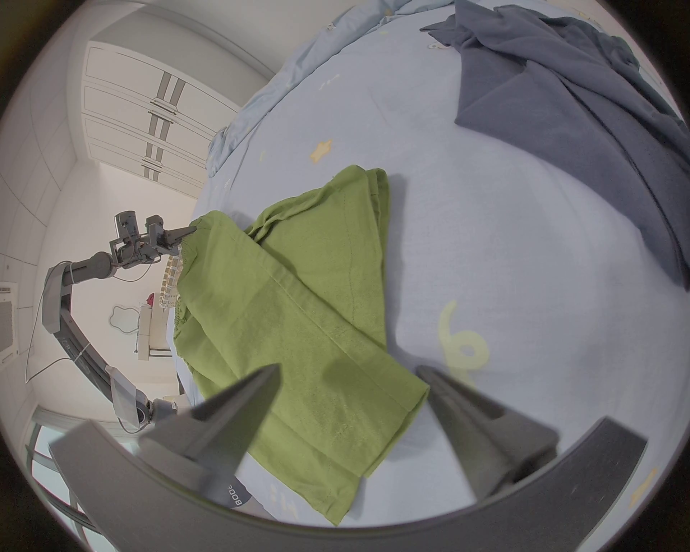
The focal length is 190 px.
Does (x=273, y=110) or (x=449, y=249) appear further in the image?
(x=273, y=110)

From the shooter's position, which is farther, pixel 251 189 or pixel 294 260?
pixel 251 189

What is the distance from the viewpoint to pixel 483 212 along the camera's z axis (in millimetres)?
82

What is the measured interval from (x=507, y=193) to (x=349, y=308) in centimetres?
11.3

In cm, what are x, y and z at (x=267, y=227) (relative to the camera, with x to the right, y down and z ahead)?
(-8.0, -5.1, 18.4)

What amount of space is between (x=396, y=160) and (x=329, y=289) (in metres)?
0.108

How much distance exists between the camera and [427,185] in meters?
0.105

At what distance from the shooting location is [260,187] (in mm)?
271

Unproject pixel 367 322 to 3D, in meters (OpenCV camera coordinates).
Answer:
(0.013, 0.026, 0.104)

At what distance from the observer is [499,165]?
0.258 ft

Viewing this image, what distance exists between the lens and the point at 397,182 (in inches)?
4.67

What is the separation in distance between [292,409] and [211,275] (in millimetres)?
206

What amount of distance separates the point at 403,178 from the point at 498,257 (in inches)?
3.12

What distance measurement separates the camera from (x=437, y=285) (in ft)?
0.296

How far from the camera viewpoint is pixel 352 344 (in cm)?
10.1

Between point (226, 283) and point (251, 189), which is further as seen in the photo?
point (251, 189)

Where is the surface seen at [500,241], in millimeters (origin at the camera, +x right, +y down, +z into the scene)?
(77, -17, 75)

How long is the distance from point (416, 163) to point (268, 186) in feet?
0.725

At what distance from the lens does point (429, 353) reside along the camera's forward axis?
0.278 feet

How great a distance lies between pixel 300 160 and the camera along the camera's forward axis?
0.212 m

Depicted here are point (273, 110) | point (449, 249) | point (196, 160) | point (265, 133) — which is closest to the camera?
point (449, 249)

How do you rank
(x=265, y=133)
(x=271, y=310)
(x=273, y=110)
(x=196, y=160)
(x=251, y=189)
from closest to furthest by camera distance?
1. (x=271, y=310)
2. (x=251, y=189)
3. (x=265, y=133)
4. (x=273, y=110)
5. (x=196, y=160)

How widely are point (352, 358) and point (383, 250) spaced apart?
0.066 meters
